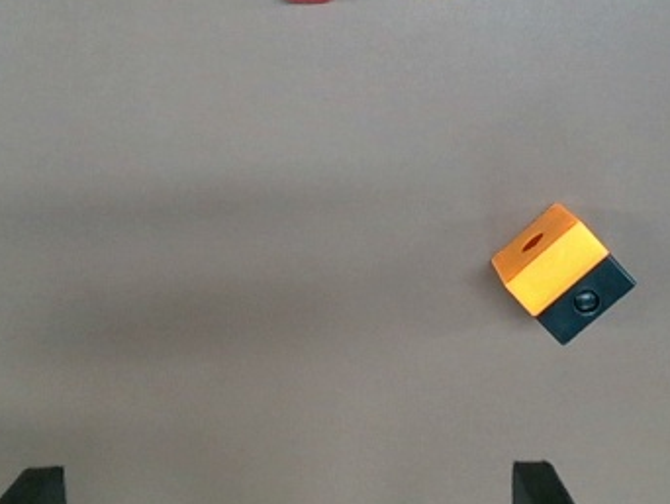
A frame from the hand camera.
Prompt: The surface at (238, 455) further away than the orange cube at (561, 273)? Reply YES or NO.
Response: YES

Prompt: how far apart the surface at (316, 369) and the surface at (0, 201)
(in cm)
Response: 30.3 cm

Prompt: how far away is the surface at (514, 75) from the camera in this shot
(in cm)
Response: 58.7 cm

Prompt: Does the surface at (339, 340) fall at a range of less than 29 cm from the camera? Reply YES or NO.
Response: NO

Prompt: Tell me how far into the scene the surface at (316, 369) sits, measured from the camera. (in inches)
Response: 26.0 in

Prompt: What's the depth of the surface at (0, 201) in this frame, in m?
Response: 0.636 m

